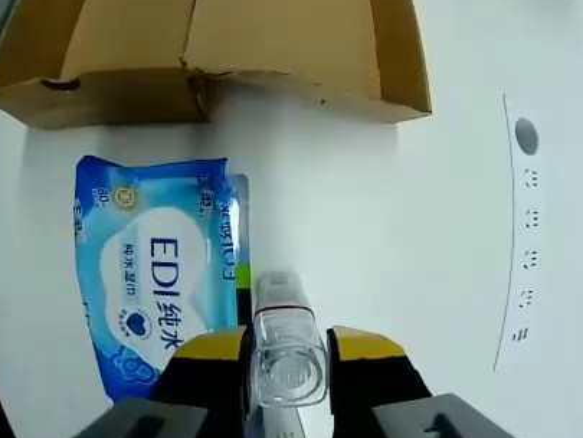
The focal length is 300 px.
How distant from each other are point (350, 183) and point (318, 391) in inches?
6.22

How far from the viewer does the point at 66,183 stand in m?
0.199

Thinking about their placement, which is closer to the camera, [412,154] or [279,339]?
[279,339]

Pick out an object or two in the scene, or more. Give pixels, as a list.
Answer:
- small clear bottle (291, 345)

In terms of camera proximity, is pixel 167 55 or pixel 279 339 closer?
pixel 279 339

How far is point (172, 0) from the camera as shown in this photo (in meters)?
0.204

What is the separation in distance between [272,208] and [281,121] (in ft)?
0.212

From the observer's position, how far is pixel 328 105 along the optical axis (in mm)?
220

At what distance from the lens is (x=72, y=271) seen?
0.656 feet

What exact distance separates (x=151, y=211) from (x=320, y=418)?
214 mm

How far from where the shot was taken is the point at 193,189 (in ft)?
0.568

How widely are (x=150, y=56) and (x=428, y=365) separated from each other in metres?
0.357

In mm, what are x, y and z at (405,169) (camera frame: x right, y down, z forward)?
(90, -38, 227)

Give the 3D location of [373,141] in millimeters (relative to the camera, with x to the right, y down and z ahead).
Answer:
(64, -59, 224)

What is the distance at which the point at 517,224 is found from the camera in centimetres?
24.0

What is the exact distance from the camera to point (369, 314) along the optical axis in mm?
224

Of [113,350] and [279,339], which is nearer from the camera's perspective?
[279,339]

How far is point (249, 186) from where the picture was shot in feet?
0.705
